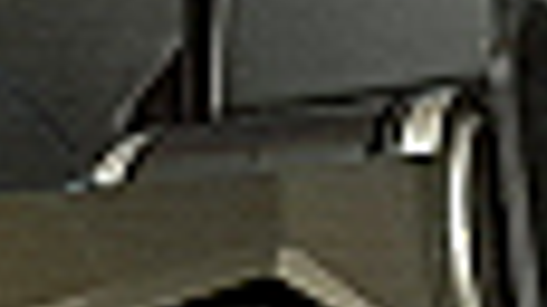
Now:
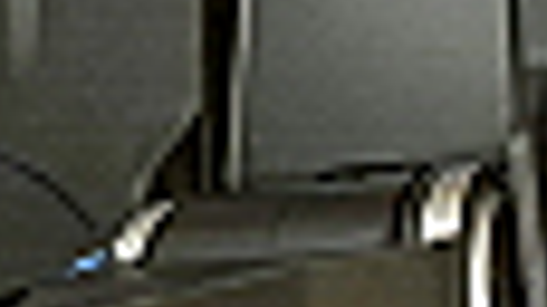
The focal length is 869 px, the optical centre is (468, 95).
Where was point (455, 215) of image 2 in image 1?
[436, 135]
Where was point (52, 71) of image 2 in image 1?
[33, 7]
